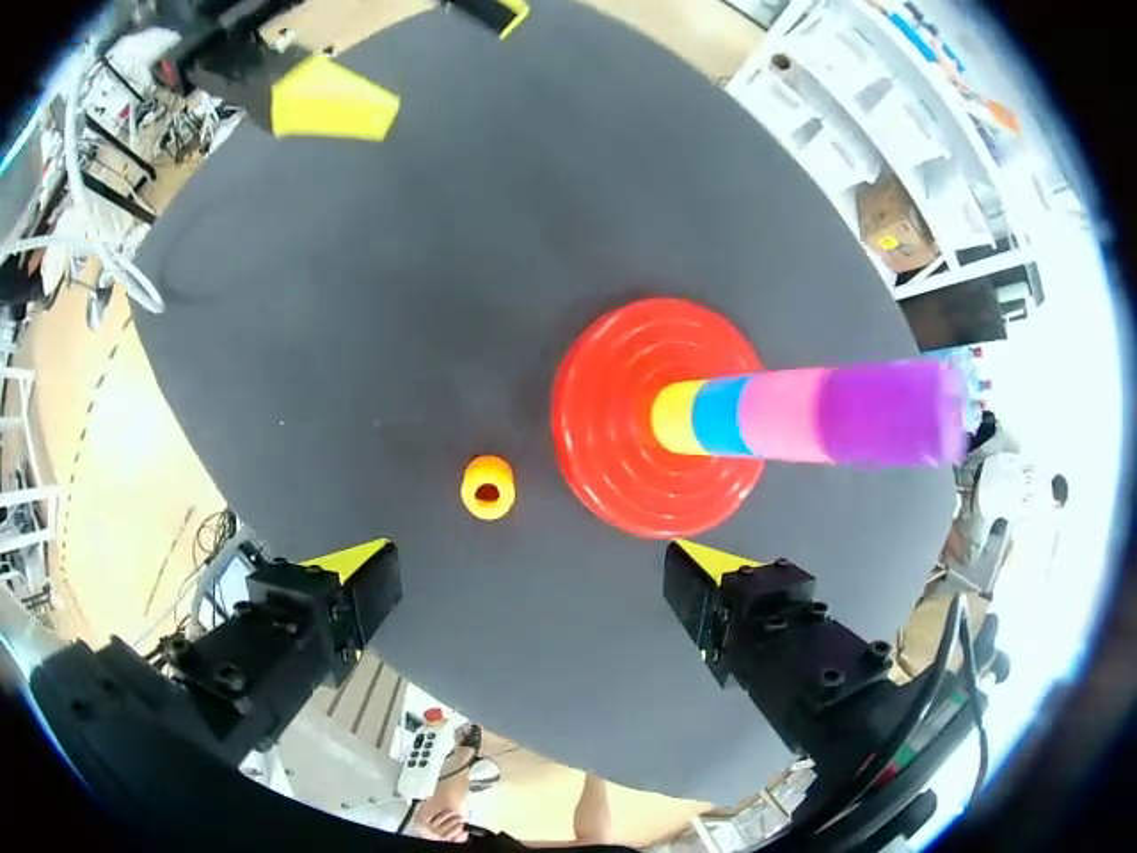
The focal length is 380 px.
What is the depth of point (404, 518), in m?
0.238
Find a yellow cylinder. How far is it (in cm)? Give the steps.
Location: (487, 480)
Endpoints: (461, 487), (514, 487)
Span in pixels = 514 − 461 = 53 px
Physical span ≈ 2.8 cm
Depth = focal length × physical span / span in pixels = 380 × 2.8 / 53 = 20.1 cm
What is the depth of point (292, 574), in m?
0.065
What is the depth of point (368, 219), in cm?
23.6
